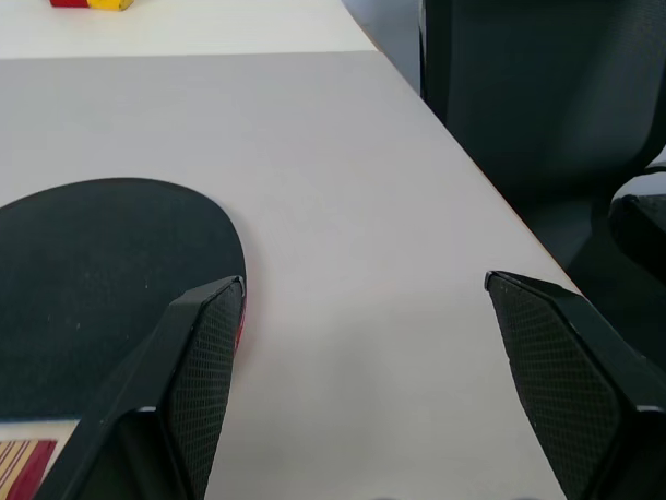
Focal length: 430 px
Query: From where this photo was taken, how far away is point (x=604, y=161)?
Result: 77.2 centimetres
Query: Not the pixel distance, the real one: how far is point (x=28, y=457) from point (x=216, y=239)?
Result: 12.8 centimetres
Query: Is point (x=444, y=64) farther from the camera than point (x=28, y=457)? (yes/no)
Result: Yes
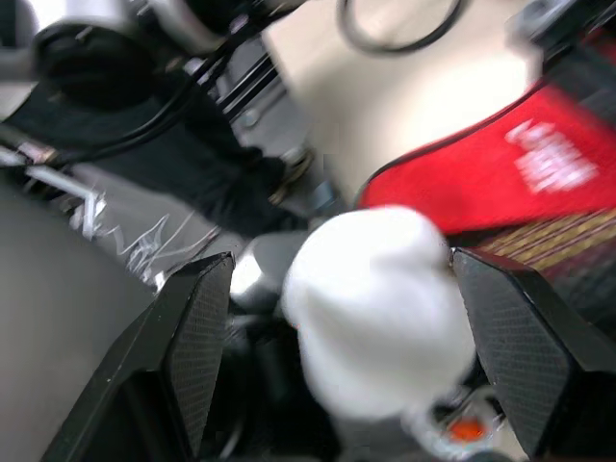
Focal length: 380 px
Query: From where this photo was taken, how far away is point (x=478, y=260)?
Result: 9.1 centimetres
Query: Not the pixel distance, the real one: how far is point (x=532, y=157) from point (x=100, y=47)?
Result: 22.8 centimetres
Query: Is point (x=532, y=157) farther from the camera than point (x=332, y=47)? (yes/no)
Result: No
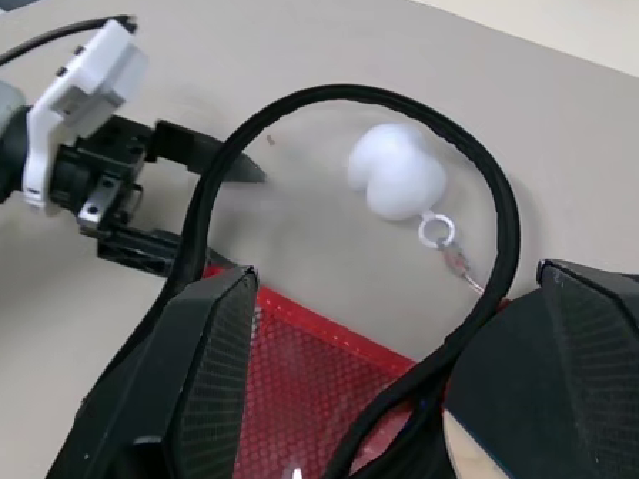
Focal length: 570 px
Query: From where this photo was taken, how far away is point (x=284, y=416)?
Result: 26.1 centimetres
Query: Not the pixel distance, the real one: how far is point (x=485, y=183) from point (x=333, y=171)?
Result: 10.4 centimetres
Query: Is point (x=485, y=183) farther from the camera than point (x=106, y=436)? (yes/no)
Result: Yes
